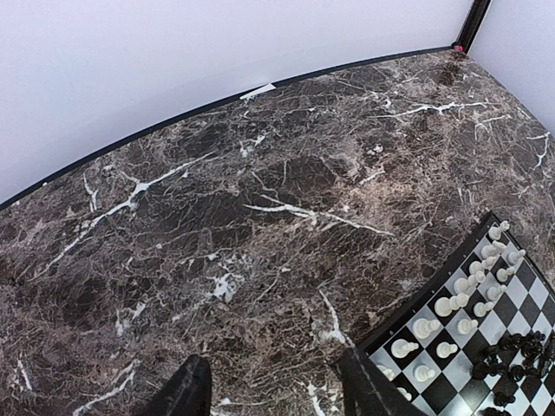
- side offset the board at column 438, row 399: Right 0.156 meters
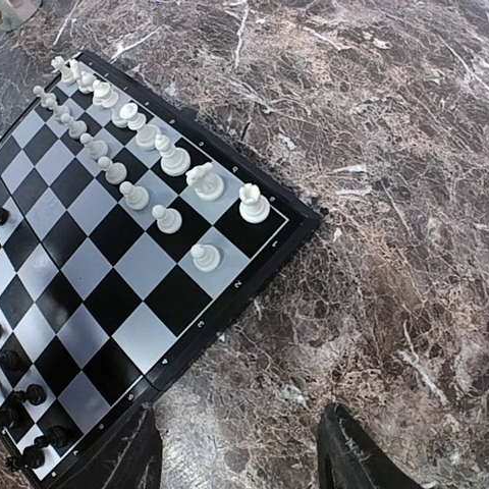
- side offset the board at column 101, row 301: Left 0.090 meters
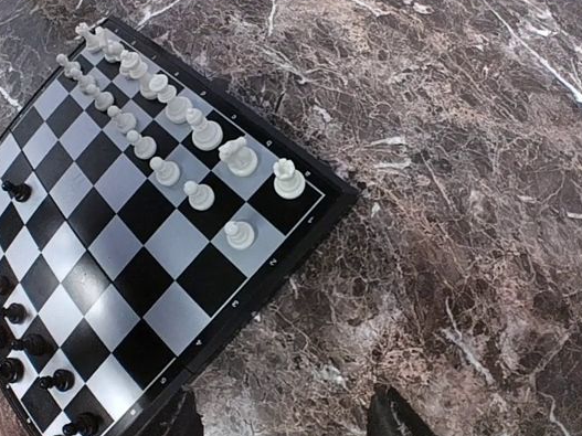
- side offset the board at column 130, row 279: Left 0.096 meters
